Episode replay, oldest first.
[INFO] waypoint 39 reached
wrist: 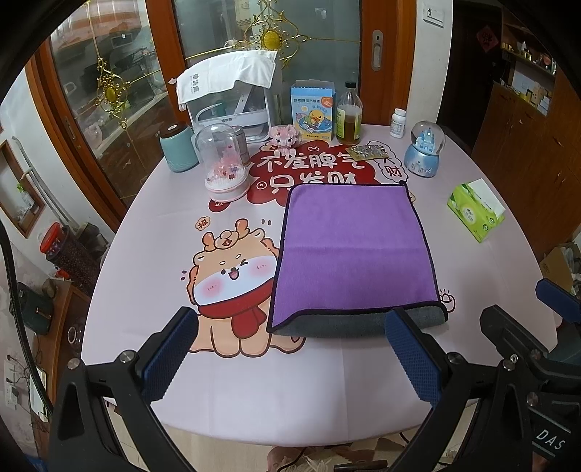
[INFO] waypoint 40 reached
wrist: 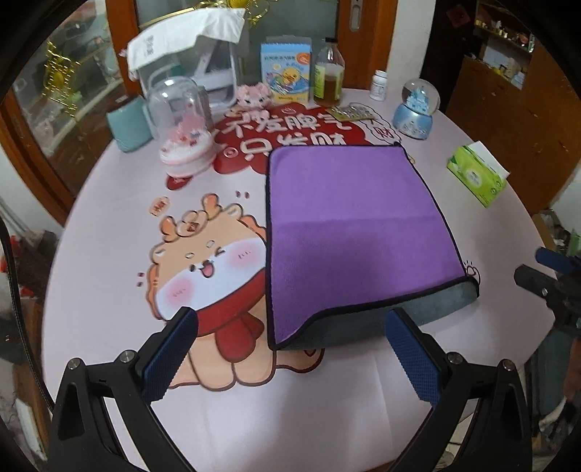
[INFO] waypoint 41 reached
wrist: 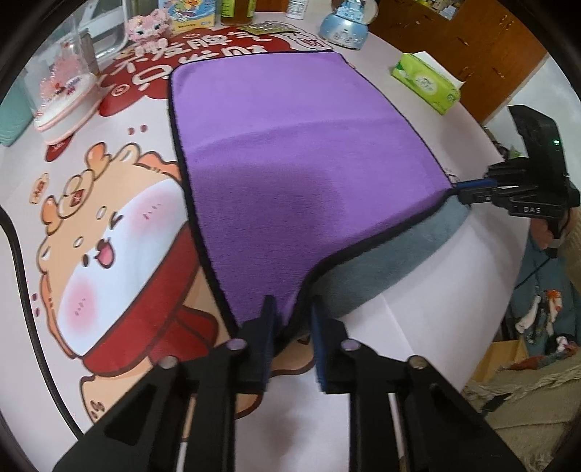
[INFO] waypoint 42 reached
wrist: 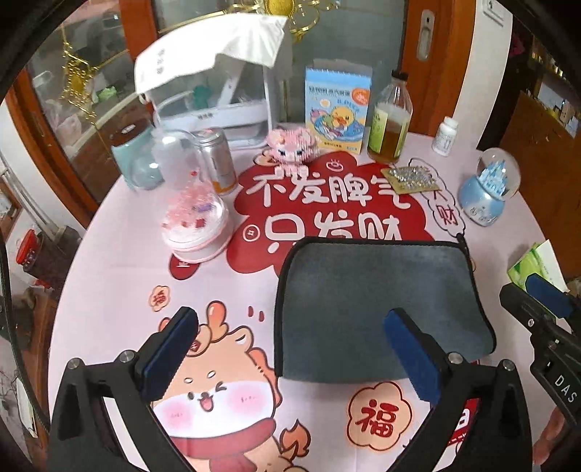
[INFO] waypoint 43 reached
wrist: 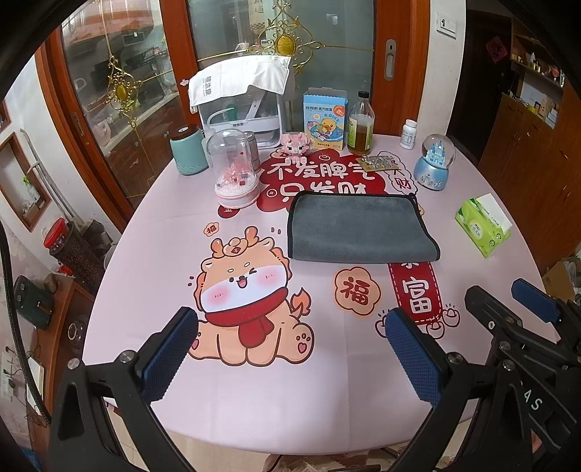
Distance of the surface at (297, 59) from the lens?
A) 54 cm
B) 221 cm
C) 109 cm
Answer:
A)
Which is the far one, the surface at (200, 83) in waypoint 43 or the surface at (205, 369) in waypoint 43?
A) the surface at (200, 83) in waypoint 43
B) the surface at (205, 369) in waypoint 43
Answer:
A)
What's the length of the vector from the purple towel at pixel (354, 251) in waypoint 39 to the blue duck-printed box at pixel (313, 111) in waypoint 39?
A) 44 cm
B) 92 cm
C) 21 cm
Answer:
A)
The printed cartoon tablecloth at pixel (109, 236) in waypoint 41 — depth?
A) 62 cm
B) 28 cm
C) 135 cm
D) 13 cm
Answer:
D)
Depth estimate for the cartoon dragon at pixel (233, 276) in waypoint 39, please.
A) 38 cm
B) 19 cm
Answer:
A)
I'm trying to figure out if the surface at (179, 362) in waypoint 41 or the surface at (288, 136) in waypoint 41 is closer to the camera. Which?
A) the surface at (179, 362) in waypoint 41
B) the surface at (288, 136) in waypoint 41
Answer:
A)
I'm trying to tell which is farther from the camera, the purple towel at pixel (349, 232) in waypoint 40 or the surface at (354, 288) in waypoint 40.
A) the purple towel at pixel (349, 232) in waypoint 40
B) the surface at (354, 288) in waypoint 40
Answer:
A)
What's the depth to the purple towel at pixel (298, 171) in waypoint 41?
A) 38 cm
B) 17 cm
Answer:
B)
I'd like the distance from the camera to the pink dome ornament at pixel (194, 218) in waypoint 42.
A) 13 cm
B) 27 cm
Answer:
B)
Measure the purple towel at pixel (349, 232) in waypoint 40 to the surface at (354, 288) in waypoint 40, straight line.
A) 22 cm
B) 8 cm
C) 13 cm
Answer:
B)
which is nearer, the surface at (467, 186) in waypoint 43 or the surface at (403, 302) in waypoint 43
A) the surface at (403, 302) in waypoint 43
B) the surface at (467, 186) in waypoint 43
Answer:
A)
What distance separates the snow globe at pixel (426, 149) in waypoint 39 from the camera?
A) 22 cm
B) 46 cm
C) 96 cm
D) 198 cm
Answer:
B)
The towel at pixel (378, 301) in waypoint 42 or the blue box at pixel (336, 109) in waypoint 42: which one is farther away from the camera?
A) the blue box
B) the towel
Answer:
A)
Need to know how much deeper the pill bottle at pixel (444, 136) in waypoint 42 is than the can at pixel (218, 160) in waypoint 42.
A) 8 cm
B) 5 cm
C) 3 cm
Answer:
A)
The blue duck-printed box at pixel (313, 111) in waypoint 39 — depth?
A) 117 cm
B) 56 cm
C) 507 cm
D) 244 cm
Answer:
B)
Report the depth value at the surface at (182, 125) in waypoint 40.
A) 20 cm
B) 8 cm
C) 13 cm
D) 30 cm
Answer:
D)
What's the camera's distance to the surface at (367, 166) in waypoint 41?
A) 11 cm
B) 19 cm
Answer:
B)
